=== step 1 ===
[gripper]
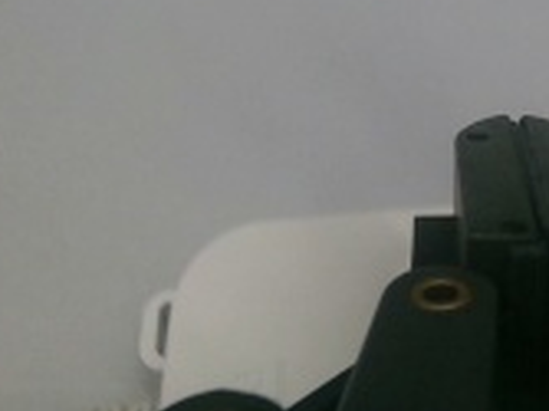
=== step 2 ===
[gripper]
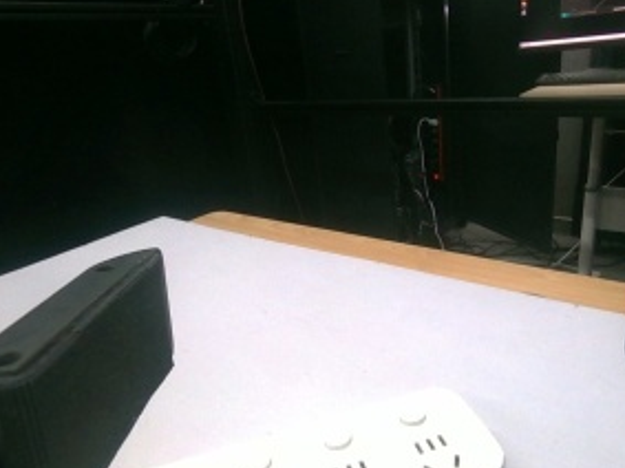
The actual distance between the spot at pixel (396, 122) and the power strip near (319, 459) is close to 76 inches.
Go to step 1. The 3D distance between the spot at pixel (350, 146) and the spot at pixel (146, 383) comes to 3 inches.
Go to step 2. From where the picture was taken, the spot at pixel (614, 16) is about 53 inches away.
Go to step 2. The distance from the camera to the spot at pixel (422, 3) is 82 inches.
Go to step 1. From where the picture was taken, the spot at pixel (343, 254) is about 6 inches away.
